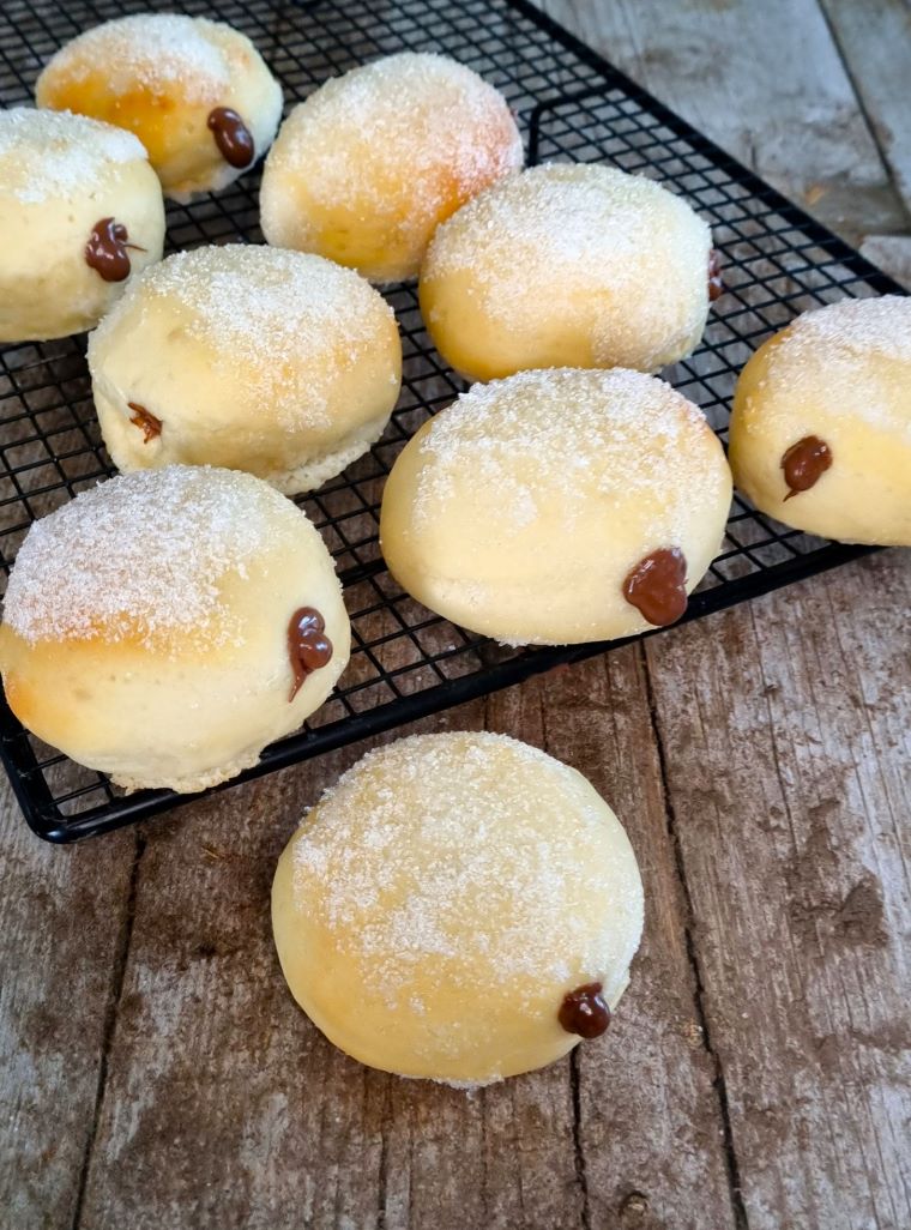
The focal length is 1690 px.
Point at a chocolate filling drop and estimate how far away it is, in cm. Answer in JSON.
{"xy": [306, 645], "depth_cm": 38.9}
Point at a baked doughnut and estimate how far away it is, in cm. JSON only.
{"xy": [457, 909], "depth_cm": 36.5}
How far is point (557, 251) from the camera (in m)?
0.463
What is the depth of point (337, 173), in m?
0.499
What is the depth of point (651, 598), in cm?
40.8
